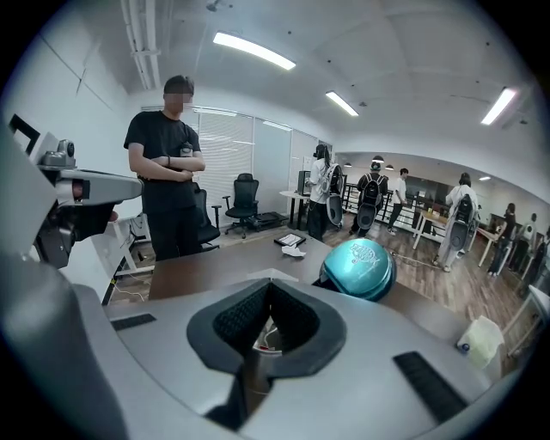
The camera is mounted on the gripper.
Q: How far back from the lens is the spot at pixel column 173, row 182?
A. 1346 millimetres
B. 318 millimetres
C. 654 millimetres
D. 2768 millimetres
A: C
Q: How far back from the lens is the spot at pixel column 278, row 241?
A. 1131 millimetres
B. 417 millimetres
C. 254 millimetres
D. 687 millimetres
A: D
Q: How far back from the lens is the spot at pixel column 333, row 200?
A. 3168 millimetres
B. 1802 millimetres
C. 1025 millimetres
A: B
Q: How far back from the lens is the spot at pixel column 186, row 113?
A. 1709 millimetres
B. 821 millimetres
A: A
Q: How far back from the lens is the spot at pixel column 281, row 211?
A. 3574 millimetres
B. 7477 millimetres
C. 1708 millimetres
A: A
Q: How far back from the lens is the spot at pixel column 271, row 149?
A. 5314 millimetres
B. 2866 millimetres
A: B
